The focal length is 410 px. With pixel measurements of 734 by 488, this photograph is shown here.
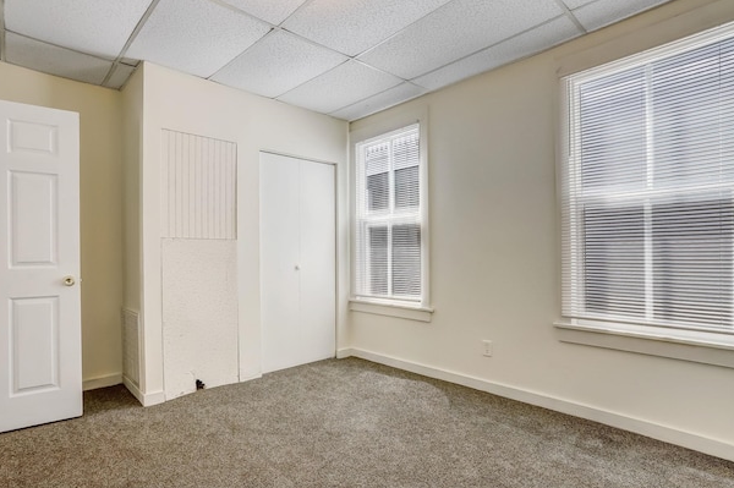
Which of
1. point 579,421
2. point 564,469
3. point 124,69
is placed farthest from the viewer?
point 124,69

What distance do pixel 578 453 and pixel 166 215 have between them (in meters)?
3.20

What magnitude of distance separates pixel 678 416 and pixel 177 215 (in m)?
3.63

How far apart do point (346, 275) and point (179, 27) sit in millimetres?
2697

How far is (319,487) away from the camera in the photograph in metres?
1.93

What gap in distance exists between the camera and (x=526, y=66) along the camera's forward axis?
303 cm

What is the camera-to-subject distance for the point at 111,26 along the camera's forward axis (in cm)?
258

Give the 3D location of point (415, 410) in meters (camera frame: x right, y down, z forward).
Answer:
(0.34, 1.18, 2.87)

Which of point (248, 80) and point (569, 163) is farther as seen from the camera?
point (248, 80)

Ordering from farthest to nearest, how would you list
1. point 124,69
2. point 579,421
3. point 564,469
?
1. point 124,69
2. point 579,421
3. point 564,469

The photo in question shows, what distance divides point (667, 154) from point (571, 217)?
630 mm

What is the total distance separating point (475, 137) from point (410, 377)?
2.14m

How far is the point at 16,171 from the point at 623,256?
394 centimetres

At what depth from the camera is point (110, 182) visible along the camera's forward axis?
3501 mm

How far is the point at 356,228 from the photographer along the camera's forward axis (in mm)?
4377

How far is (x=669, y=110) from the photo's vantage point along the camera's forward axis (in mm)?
2415

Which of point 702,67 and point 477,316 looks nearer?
point 702,67

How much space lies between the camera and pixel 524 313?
119 inches

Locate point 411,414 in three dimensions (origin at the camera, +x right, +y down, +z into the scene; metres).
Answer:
(0.31, 1.18, 2.81)

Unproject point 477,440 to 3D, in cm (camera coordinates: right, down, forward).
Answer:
(66, 117, 240)

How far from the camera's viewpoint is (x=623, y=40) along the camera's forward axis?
2.56 metres

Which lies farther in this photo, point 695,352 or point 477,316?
point 477,316

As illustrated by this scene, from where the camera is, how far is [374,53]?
2.96 m
